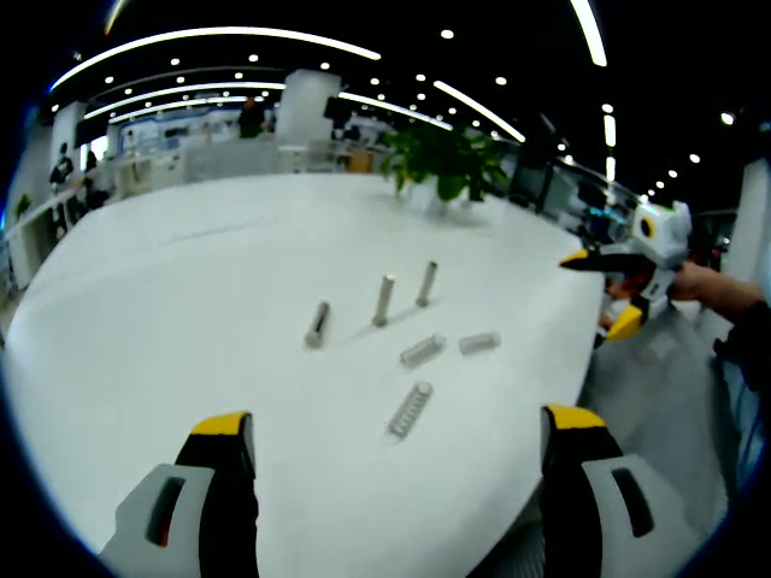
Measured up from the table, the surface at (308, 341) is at 0 mm.
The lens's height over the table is 177 mm.
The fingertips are 68 mm off the table.
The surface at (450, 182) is 118 mm above the table.
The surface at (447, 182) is 116 mm above the table.
